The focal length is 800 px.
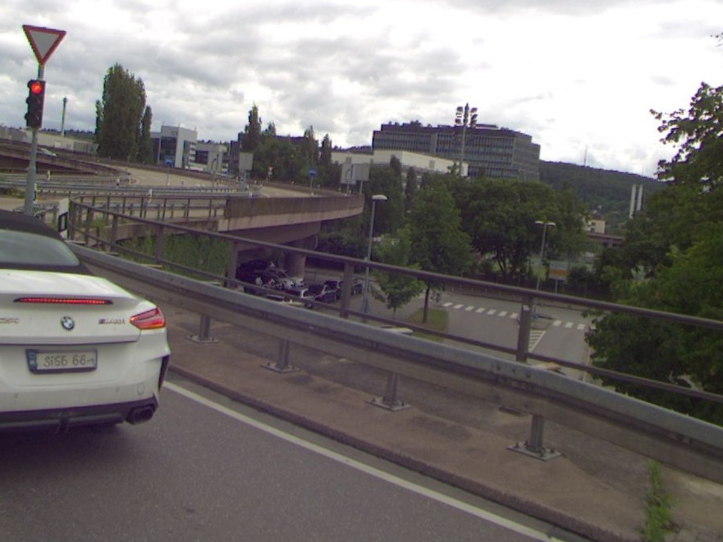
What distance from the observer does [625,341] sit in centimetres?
1539

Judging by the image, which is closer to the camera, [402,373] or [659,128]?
[402,373]

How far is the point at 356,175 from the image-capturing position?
207 ft

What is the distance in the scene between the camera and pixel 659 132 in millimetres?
17860

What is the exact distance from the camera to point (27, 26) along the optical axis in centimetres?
1512

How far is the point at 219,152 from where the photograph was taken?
6505 cm

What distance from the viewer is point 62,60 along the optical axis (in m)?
15.2

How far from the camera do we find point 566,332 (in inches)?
2576

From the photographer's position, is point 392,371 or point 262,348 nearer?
point 392,371

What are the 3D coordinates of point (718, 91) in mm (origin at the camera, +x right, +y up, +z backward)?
(6661, 3273, -15526)

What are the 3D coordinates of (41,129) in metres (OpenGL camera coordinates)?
(-6.22, 2.64, -15.01)

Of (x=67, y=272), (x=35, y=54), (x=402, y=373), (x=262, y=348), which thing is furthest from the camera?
(x=35, y=54)

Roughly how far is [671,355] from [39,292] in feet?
43.7

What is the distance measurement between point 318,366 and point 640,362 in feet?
33.3

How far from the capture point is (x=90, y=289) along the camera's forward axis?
4579 millimetres

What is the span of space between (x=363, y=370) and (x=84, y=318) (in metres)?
4.10

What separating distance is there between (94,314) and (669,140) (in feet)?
51.7

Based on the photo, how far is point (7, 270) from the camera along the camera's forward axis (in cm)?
441

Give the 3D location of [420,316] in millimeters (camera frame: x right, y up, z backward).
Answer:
(4172, -3220, -60452)

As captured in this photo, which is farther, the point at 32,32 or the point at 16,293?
the point at 32,32

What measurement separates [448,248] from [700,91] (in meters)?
40.4

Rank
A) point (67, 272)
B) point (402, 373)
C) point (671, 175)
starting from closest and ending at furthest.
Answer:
point (67, 272) < point (402, 373) < point (671, 175)

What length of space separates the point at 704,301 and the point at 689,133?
3.39 m
